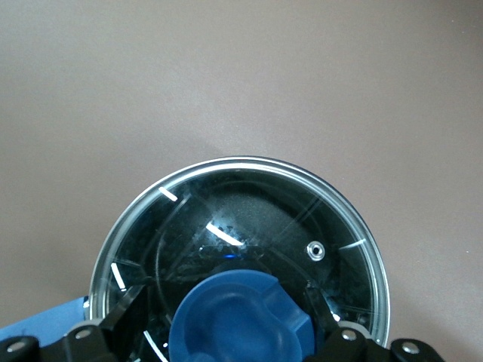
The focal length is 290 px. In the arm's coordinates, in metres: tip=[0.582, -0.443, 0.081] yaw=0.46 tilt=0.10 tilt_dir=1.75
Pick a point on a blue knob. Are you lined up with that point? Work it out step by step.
Blue knob: pixel (239, 320)
Where the gripper would land: (225, 294)
Error right in the picture: about 0.008 m
Error up in the picture: about 0.004 m
Picture right, in the arm's axes = (cos(yaw), sin(yaw)) = (cos(0.46), sin(0.46)) = (0.896, 0.444)
Picture up, in the arm's axes = (-sin(yaw), cos(yaw)) = (-0.444, 0.896)
Move = error right * picture right + error up * picture up = 0.008 * (0.896, 0.444) + 0.004 * (-0.444, 0.896) = (0.005, 0.007) m
Target = tip + move = (0.582, -0.443) + (0.005, 0.007) = (0.587, -0.436) m
Distance to move = sqrt(0.005^2 + 0.007^2) = 0.009 m
Lined up (within 0.02 m)? 0.009 < 0.02, so yes
